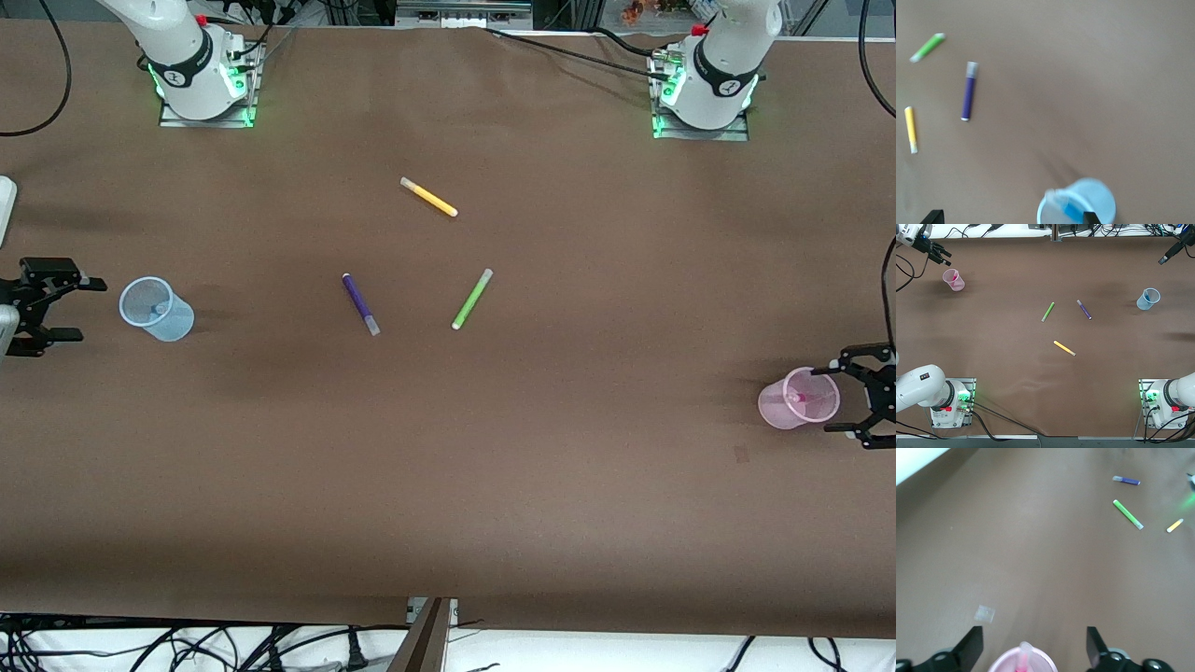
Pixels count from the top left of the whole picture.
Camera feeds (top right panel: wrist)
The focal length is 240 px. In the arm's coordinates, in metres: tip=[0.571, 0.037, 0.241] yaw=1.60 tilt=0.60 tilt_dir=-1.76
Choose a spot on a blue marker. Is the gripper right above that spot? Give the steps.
Blue marker: at (1069, 210)
Going straight down, the gripper lands at: (1110, 169)
Gap right in the image ≈ -0.036 m
Gap up in the image ≈ -0.050 m
Image right, in the arm's axes = (cos(yaw), sin(yaw)) = (cos(1.60), sin(1.60)) = (-0.029, 1.000)
Image up, in the arm's axes = (-sin(yaw), cos(yaw)) = (-1.000, -0.029)
Move = gap right × image right + gap up × image up = -0.036 × (-0.029, 1.000) + (-0.050) × (-1.000, -0.029) = (0.051, -0.035) m
New position = tip + move = (0.571, 0.037) + (0.051, -0.035) = (0.622, 0.002) m
Length of the move = √(0.051² + (-0.035)²) = 0.062 m
Lined up (within 0.02 m)? 0.062 ≥ 0.02, so no
